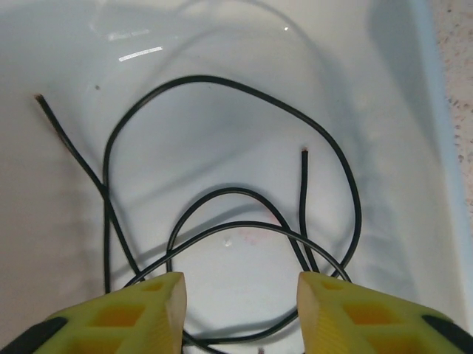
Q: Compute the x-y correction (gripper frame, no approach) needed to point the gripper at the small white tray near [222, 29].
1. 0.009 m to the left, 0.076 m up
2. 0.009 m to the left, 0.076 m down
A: 1. 0.009 m to the left, 0.076 m up
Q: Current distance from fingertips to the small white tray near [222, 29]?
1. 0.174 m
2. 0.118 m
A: 2. 0.118 m
